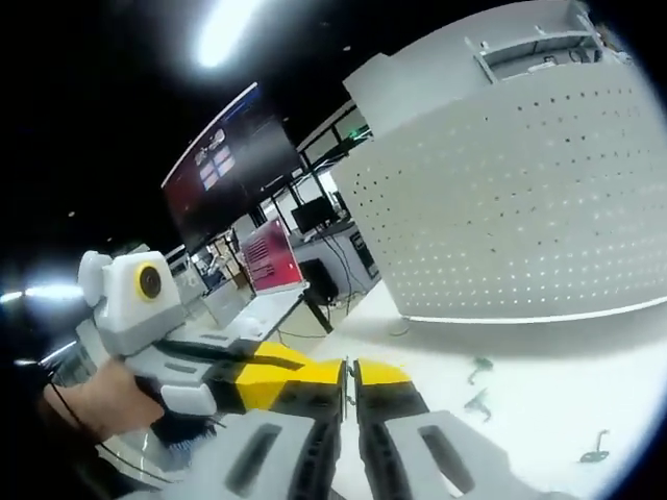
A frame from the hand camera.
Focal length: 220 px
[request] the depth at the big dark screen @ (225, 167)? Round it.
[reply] 0.58 m
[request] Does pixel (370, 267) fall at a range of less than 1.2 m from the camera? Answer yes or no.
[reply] no
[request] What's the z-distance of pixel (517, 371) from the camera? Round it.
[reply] 0.22 m
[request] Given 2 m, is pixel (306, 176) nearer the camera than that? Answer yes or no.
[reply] no
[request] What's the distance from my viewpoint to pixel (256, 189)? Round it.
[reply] 0.59 m
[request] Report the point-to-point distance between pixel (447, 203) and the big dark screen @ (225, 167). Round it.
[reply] 0.63 m
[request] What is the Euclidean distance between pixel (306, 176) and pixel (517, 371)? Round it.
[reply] 5.12 m
